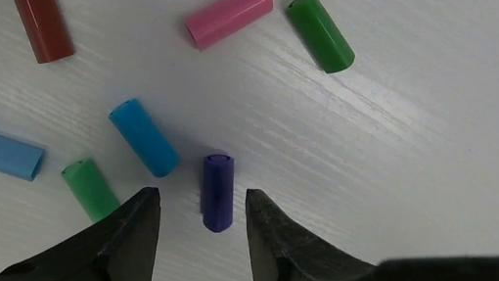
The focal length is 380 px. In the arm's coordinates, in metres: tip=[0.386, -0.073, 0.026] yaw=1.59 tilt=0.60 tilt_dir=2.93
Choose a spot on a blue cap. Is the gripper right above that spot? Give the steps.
Blue cap: at (143, 137)
Where the gripper would land: (200, 189)
Gap right in the picture ≈ -0.021 m
Gap up in the picture ≈ 0.022 m
Picture right, in the arm's axes = (cos(yaw), sin(yaw)) = (cos(1.59), sin(1.59)) = (-0.019, 1.000)
Picture up, in the arm's axes = (-sin(yaw), cos(yaw)) = (-1.000, -0.019)
Move = gap right × picture right + gap up × picture up = -0.021 × (-0.019, 1.000) + 0.022 × (-1.000, -0.019) = (-0.022, -0.021) m
Target = tip + move = (0.386, -0.073) + (-0.022, -0.021) = (0.364, -0.094) m
Length of the move = √((-0.022)² + (-0.021)²) = 0.030 m
Lined up (within 0.02 m)? 0.030 ≥ 0.02, so no
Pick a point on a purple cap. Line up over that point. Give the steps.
Purple cap: at (218, 192)
Where the gripper would land: (200, 189)
Gap right in the picture ≈ 0.008 m
Gap up in the picture ≈ -0.001 m
Picture right, in the arm's axes = (cos(yaw), sin(yaw)) = (cos(1.59), sin(1.59)) = (-0.019, 1.000)
Picture up, in the arm's axes = (-sin(yaw), cos(yaw)) = (-1.000, -0.019)
Move = gap right × picture right + gap up × picture up = 0.008 × (-0.019, 1.000) + (-0.001) × (-1.000, -0.019) = (0.001, 0.008) m
Target = tip + move = (0.386, -0.073) + (0.001, 0.008) = (0.387, -0.065) m
Length of the move = √(0.001² + 0.008²) = 0.008 m
Lined up already (within 0.02 m)? 0.008 < 0.02, so yes
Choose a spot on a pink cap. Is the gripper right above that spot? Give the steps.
Pink cap: at (228, 13)
Where the gripper would land: (200, 189)
Gap right in the picture ≈ 0.011 m
Gap up in the picture ≈ 0.067 m
Picture right, in the arm's axes = (cos(yaw), sin(yaw)) = (cos(1.59), sin(1.59)) = (-0.019, 1.000)
Picture up, in the arm's axes = (-sin(yaw), cos(yaw)) = (-1.000, -0.019)
Move = gap right × picture right + gap up × picture up = 0.011 × (-0.019, 1.000) + 0.067 × (-1.000, -0.019) = (-0.067, 0.010) m
Target = tip + move = (0.386, -0.073) + (-0.067, 0.010) = (0.319, -0.063) m
Length of the move = √((-0.067)² + 0.010²) = 0.068 m
Lined up (within 0.02 m)? 0.068 ≥ 0.02, so no
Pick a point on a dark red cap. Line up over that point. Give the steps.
Dark red cap: at (39, 11)
Where the gripper would land: (200, 189)
Gap right in the picture ≈ -0.051 m
Gap up in the picture ≈ 0.068 m
Picture right, in the arm's axes = (cos(yaw), sin(yaw)) = (cos(1.59), sin(1.59)) = (-0.019, 1.000)
Picture up, in the arm's axes = (-sin(yaw), cos(yaw)) = (-1.000, -0.019)
Move = gap right × picture right + gap up × picture up = -0.051 × (-0.019, 1.000) + 0.068 × (-1.000, -0.019) = (-0.067, -0.052) m
Target = tip + move = (0.386, -0.073) + (-0.067, -0.052) = (0.319, -0.125) m
Length of the move = √((-0.067)² + (-0.052)²) = 0.085 m
Lined up already (within 0.02 m)? 0.085 ≥ 0.02, so no
